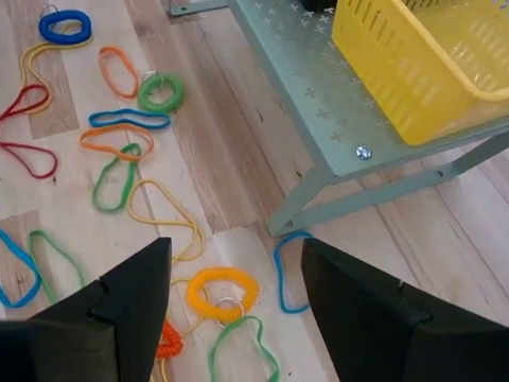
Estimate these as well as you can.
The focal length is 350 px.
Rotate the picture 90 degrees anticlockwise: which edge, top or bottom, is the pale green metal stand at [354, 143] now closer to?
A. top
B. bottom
A

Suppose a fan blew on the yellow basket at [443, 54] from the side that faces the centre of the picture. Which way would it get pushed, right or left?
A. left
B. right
B

